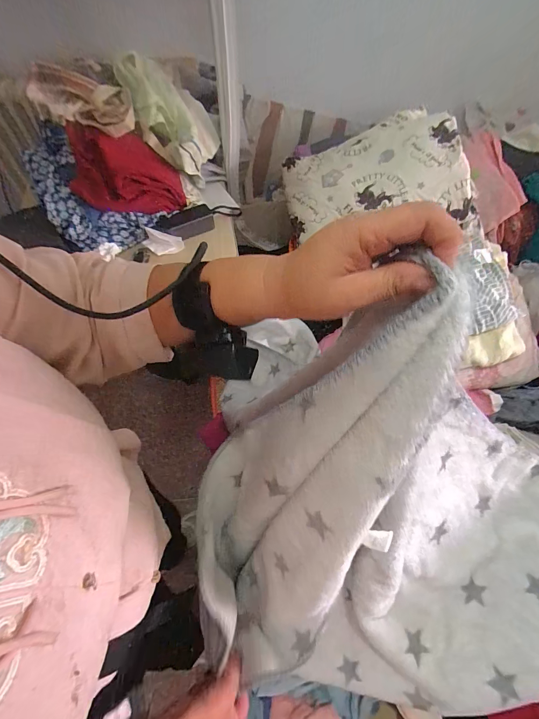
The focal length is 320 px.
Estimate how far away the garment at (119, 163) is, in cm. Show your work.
Endpoints: (70, 183), (187, 204)
Physical size ≈ 30.0 cm
Size in pixels = √((187 - 70)² + (204 - 183)²) = 119 px
Distance from the camera = focal length × physical size / size in pixels = 320 × 30.0 / 119 = 80.7 cm
